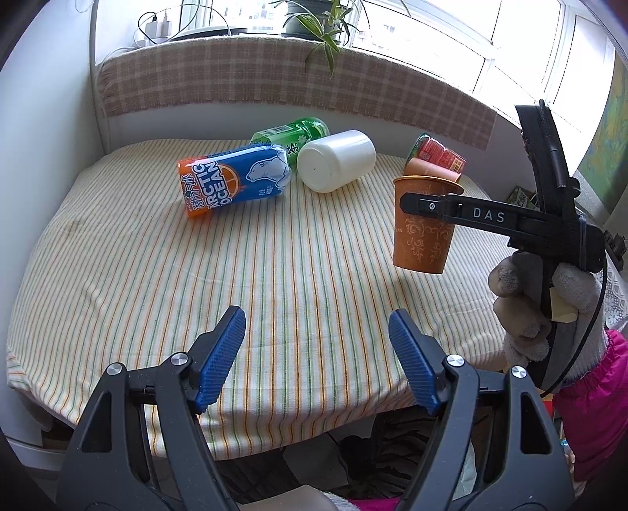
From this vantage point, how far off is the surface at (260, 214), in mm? 272mm
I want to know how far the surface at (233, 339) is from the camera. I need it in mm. 94mm
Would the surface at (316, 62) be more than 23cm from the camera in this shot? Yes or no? yes
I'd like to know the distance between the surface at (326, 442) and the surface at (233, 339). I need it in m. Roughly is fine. 0.82m
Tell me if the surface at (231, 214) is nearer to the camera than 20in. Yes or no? yes
